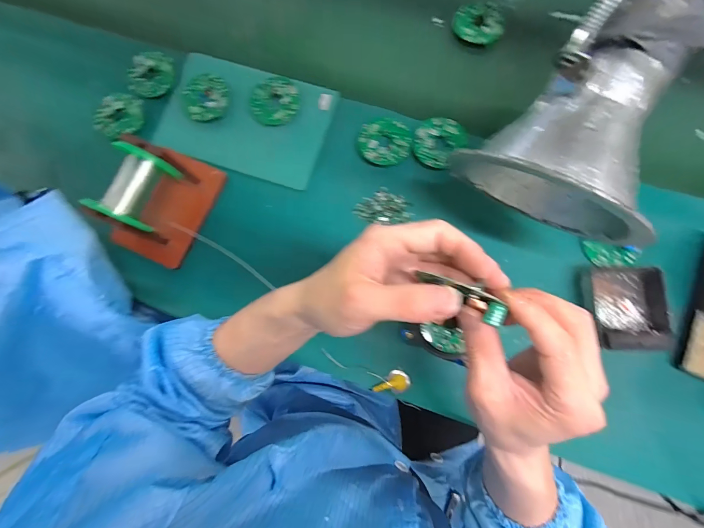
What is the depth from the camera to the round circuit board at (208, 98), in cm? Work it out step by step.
Edge pixels: (205, 74), (205, 123)
Physical size parallel to the image plane ≈ 6.5 cm
Apparent size = 123 − 74 = 49 px
Focal length ≈ 320 px
Depth = focal length × physical size ÷ apparent size = 320 × 6.5 ÷ 49 = 42.4 cm
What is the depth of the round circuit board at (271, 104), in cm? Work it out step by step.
Edge pixels: (275, 75), (275, 126)
Physical size parallel to the image plane ≈ 6.7 cm
Apparent size = 126 − 75 = 51 px
Depth = focal length × physical size ÷ apparent size = 320 × 6.7 ÷ 51 = 42.0 cm
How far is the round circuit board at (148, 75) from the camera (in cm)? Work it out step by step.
Edge pixels: (127, 75), (175, 75)
Physical size parallel to the image plane ≈ 6.4 cm
Apparent size = 175 − 127 = 48 px
Depth = focal length × physical size ÷ apparent size = 320 × 6.4 ÷ 48 = 42.7 cm
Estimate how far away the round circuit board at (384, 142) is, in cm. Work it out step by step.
Edge pixels: (356, 142), (411, 142)
Physical size parallel to the image plane ≈ 7.2 cm
Apparent size = 411 − 356 = 55 px
Depth = focal length × physical size ÷ apparent size = 320 × 7.2 ÷ 55 = 41.9 cm
